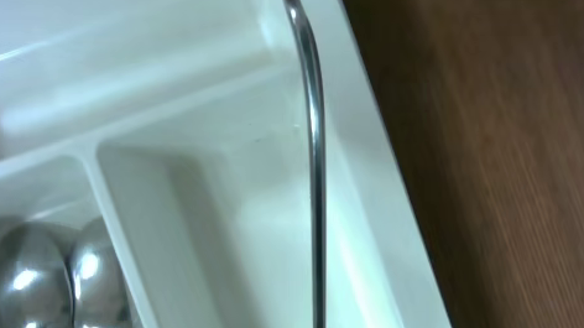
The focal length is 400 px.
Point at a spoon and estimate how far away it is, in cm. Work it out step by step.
Pixel: (102, 319)
Endpoints: (75, 321), (129, 316)
Size in pixels = √((129 - 75)² + (321 - 316)²) = 54 px
True size ≈ 2.7 cm
Depth = focal length · true size / size in pixels = 400 · 2.7 / 54 = 20.0 cm
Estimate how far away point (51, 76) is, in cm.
21.5
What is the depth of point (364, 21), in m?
0.22
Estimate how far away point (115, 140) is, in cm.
17.1
